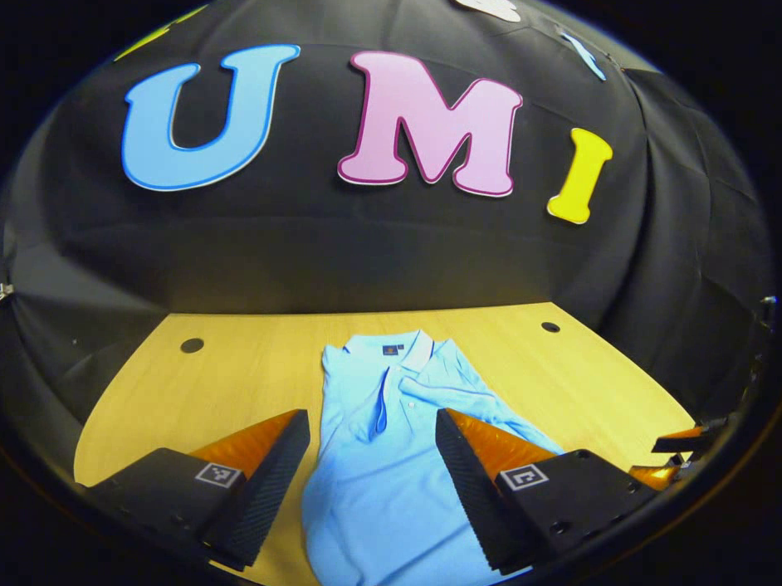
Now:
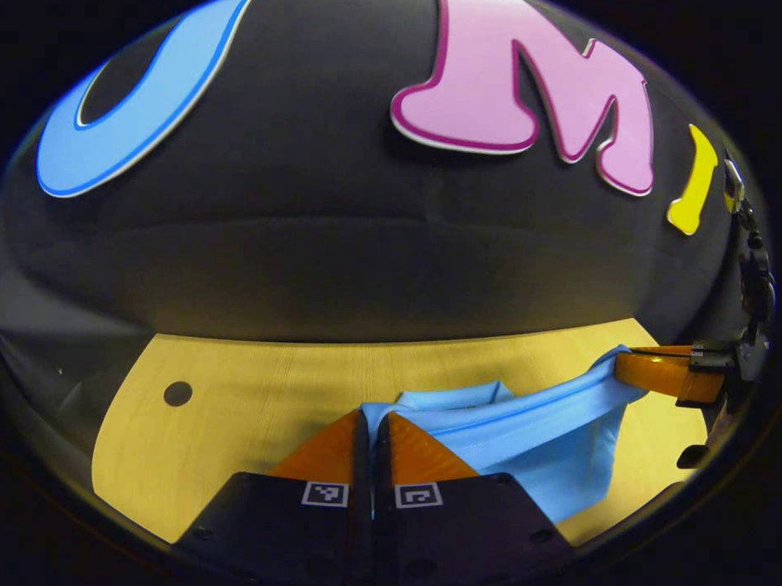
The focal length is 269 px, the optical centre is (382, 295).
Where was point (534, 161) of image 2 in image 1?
[410, 184]
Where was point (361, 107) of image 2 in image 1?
[325, 169]
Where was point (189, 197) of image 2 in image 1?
[241, 205]
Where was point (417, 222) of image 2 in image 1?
[350, 222]
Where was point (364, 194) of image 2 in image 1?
[325, 208]
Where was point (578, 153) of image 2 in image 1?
[436, 177]
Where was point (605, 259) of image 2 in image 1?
[480, 240]
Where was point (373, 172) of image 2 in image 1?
[329, 198]
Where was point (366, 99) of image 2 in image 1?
[327, 165]
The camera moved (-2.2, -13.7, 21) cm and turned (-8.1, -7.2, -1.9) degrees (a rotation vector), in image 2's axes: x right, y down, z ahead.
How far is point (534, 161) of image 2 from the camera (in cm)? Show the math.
In image 1: (410, 184)
Lens distortion: too large to triangulate
Depth ≈ 16.5 cm
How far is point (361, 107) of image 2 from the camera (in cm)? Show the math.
In image 1: (325, 169)
Lens distortion: too large to triangulate
Depth ≈ 13.3 cm
